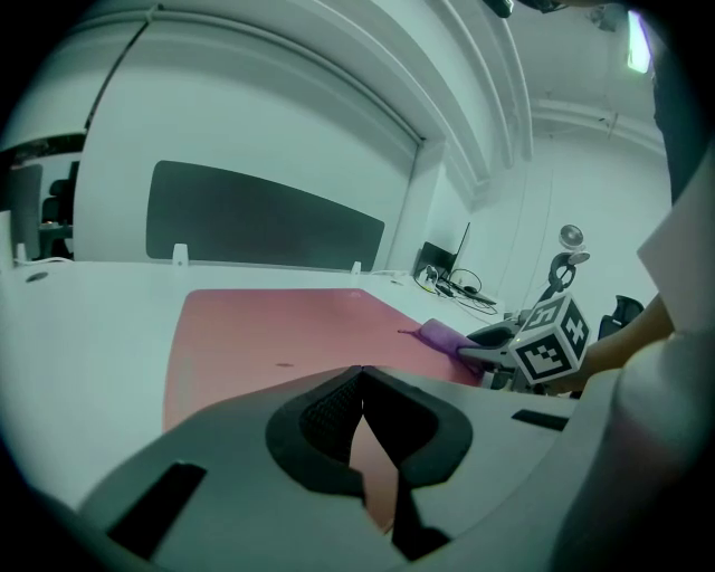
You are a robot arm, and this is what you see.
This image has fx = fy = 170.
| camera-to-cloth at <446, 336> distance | 285 mm |
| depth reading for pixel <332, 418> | 71 mm |
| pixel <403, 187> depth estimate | 1093 mm |
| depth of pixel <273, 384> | 143 mm |
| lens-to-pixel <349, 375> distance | 93 mm |
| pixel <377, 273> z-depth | 842 mm |
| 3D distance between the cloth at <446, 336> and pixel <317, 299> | 274 mm |
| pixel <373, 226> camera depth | 683 mm |
